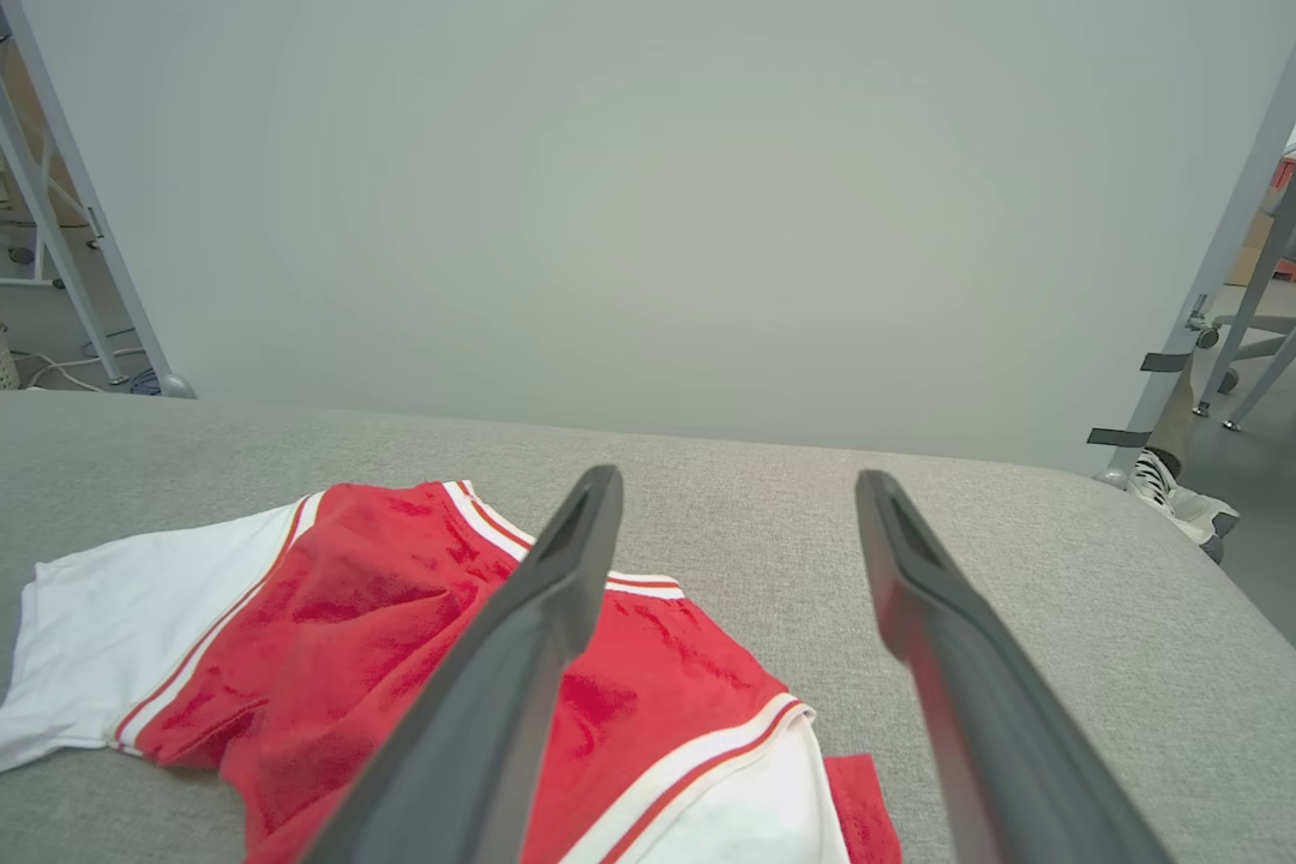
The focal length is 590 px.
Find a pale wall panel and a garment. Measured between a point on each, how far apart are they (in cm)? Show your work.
Pale wall panel: at (671, 205), depth ≈ 56.9 cm
Garment: at (346, 625), depth ≈ 20.6 cm
Gap in the image plane ≈ 30.0 cm
Depth gap = 56.9 − 20.6 = 36.3 cm
Total distance = √(gap in the image plane² + depth gap²) = √(30.0² + 36.3²) = 47.1 cm
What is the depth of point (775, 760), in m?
0.203
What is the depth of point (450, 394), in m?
0.711
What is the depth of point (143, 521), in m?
0.325
